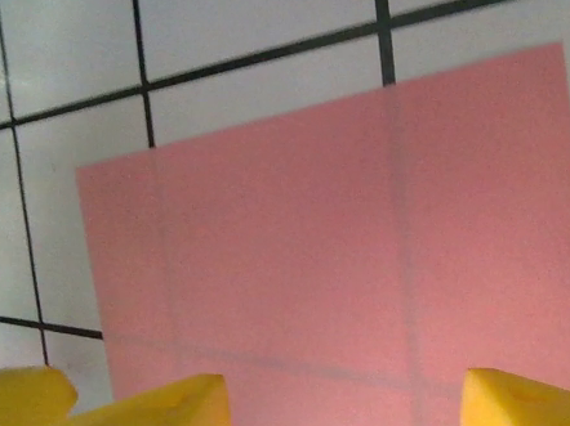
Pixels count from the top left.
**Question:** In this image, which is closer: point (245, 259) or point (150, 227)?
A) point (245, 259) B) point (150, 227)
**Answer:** A

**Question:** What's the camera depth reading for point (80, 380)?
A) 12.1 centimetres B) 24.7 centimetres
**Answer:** B

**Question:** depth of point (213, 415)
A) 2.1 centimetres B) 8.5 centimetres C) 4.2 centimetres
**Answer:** B

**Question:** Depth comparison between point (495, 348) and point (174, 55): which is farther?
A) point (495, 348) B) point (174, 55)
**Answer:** B

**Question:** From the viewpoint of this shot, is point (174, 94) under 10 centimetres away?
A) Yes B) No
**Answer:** B

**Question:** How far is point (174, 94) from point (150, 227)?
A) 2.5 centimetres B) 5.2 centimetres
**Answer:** B

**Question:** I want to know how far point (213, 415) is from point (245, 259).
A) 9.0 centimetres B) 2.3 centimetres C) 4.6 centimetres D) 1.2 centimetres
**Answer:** A

